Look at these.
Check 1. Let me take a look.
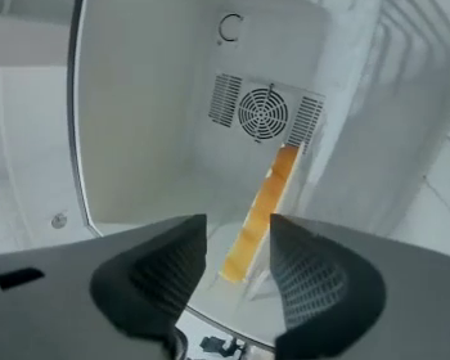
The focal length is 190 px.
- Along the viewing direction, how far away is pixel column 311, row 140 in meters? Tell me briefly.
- That's 0.263 m.
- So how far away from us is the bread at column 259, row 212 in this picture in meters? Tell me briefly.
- 0.158 m.
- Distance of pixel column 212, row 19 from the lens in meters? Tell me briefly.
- Close to 0.234 m.
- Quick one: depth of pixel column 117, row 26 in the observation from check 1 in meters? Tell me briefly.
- 0.144 m, roughly.
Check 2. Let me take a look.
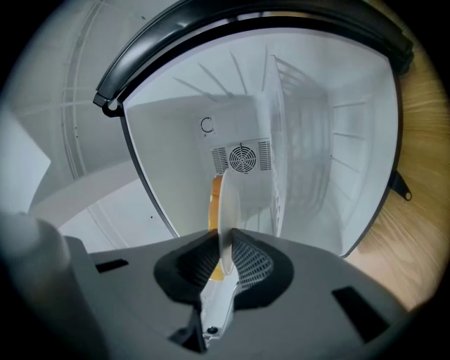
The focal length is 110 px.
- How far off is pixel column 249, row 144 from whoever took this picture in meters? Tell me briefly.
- Maybe 0.284 m.
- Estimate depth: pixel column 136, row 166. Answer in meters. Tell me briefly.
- The camera is 0.165 m from pixel column 136, row 166.
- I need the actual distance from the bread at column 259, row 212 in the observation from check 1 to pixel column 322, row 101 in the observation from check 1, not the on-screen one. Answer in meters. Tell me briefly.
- Approximately 0.183 m.
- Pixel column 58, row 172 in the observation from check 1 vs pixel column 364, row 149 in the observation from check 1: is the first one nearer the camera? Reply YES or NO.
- NO
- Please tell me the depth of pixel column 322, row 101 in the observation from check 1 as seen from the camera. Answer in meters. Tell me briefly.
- 0.230 m or so.
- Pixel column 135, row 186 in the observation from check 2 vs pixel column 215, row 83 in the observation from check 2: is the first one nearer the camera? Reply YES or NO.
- NO
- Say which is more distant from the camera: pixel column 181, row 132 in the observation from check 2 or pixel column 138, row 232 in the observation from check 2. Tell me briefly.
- I think pixel column 138, row 232 in the observation from check 2.
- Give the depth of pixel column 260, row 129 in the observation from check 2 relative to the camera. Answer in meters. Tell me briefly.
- It's 0.259 m away.
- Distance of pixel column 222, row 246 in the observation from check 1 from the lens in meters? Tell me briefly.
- Its depth is about 0.284 m.
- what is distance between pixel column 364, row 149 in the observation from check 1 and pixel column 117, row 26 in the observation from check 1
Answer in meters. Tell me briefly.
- My estimate is 0.345 m.
